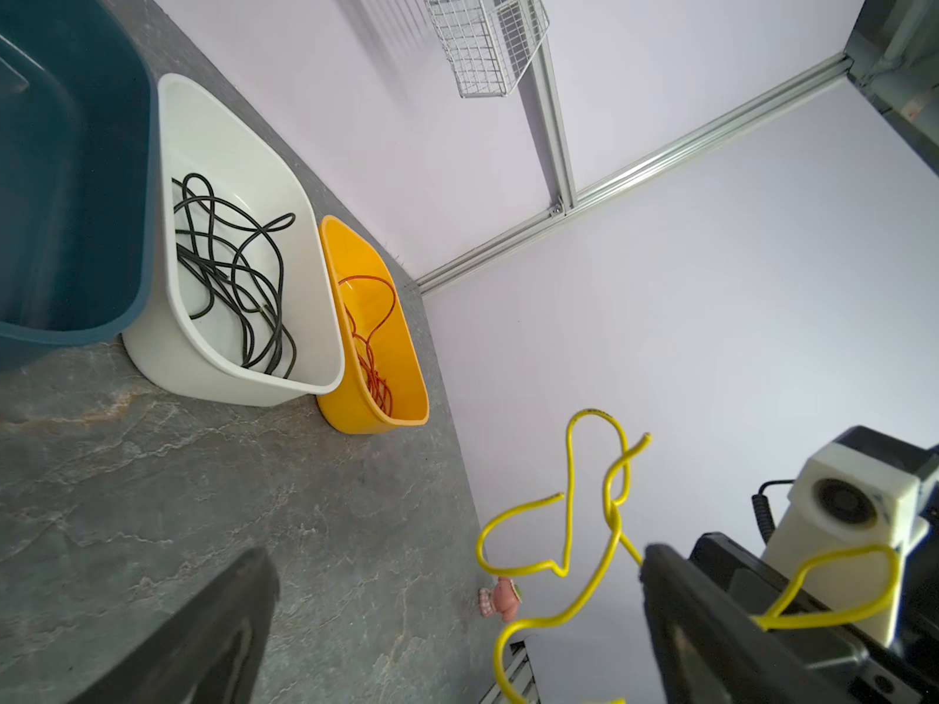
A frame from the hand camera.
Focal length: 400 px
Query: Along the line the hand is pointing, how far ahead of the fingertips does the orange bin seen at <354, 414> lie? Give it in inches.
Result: 10.5 in
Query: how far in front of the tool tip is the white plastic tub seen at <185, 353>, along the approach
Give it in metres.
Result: 0.149 m
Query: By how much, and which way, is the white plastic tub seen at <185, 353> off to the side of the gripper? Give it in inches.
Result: left 6.1 in
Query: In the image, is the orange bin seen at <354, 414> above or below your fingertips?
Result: above
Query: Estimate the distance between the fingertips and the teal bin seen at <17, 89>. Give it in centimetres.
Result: 37.5 cm
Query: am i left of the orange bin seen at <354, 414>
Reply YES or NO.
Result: NO
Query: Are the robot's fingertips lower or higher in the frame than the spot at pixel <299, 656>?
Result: higher
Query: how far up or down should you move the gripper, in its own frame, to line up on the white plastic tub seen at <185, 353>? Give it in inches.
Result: down 0.8 in
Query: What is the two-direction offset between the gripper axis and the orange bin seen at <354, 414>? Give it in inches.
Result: left 3.6 in, down 5.8 in
